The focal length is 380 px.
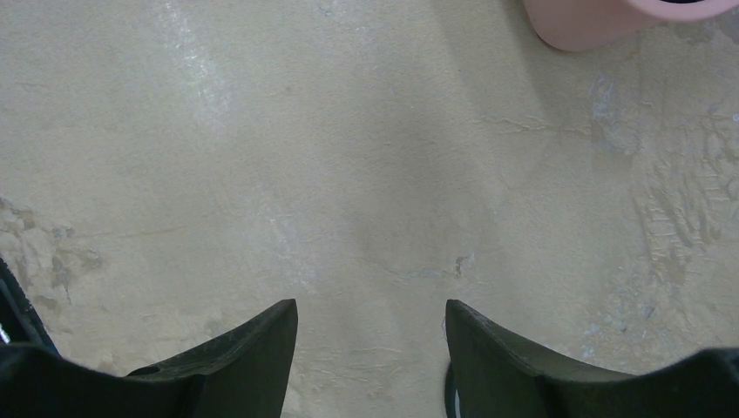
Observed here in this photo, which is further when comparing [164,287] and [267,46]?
[164,287]

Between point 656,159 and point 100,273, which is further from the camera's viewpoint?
point 100,273

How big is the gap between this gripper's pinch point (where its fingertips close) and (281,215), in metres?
0.095

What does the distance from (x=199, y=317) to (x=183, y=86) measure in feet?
0.445

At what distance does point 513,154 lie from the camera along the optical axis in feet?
0.675

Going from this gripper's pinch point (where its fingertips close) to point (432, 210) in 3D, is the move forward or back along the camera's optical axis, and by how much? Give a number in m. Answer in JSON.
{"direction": "forward", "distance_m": 0.067}

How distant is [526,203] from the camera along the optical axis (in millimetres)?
210

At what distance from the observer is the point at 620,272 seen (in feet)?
0.702

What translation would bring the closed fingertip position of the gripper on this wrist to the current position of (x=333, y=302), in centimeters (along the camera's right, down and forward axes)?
(-2.3, 1.7, 7.9)

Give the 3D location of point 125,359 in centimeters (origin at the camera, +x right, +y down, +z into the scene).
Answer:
(-16.0, 9.2, 23.8)

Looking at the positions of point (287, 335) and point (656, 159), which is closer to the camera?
point (287, 335)

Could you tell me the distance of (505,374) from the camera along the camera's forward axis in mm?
76

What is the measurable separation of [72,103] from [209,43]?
0.286ft

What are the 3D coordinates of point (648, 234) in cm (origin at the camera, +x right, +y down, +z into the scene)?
(15.3, 1.2, 21.0)

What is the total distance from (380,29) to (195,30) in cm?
10.0

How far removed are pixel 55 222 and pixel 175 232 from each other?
0.075 meters

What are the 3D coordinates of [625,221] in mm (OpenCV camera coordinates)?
(139, 4, 209)

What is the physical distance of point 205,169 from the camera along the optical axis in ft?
0.704

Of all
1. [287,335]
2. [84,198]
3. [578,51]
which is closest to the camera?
[287,335]

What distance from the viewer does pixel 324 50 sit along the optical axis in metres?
0.201

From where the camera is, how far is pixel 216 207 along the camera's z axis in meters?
0.218

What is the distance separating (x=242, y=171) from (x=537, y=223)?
0.168 metres

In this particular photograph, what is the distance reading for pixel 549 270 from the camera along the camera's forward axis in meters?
0.215

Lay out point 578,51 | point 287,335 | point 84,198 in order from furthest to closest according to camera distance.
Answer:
point 84,198, point 578,51, point 287,335

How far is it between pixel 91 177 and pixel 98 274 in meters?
0.060

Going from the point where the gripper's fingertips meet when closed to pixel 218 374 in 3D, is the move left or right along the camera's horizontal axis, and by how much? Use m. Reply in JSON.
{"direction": "left", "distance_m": 0.027}

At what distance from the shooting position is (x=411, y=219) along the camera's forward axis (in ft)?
0.702
